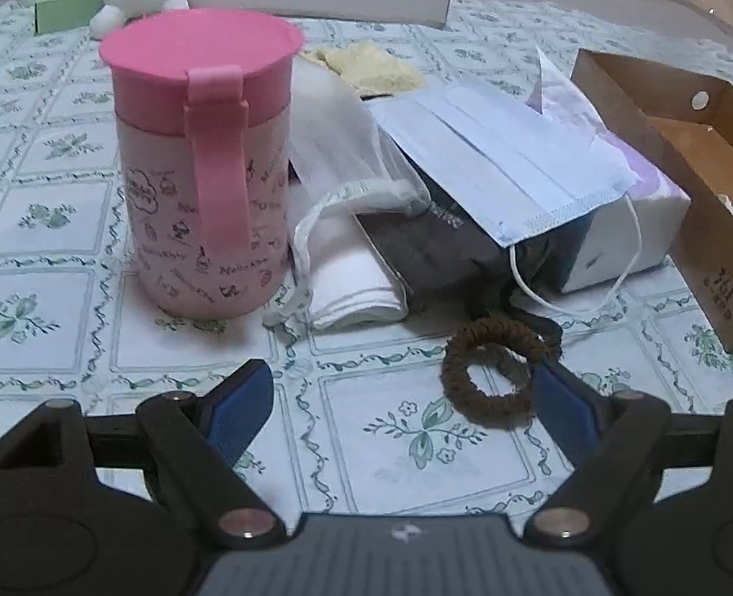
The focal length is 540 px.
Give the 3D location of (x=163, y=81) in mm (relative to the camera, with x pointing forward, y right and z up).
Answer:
(177, -77, 78)

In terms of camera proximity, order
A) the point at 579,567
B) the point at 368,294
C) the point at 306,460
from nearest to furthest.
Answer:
1. the point at 579,567
2. the point at 306,460
3. the point at 368,294

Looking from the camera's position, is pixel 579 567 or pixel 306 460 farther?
pixel 306 460

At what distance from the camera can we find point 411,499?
8.53 inches

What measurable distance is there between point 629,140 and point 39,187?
18.00 inches

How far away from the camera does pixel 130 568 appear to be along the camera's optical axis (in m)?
0.05

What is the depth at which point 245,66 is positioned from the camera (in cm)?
18.9

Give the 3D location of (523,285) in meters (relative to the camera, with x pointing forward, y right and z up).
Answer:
(0.249, 0.075, 0.006)

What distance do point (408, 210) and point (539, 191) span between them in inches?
2.84

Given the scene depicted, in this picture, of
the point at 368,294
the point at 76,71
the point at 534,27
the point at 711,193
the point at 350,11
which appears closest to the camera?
the point at 368,294

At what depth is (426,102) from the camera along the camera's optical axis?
0.34m

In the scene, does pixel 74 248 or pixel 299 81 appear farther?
pixel 299 81

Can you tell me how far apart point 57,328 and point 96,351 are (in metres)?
0.03

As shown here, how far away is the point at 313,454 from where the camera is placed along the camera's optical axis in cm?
22.7

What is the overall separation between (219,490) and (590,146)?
0.30 m

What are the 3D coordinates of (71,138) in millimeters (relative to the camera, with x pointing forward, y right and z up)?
(368, -237, 119)

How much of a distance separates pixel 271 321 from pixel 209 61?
0.13 metres

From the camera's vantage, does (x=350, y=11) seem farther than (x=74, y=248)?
Yes

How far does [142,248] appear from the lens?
0.25 m

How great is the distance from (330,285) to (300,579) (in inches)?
8.71

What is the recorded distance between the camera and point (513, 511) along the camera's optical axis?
0.22m

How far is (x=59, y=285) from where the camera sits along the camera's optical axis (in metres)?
0.27

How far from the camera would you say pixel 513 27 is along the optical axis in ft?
2.25
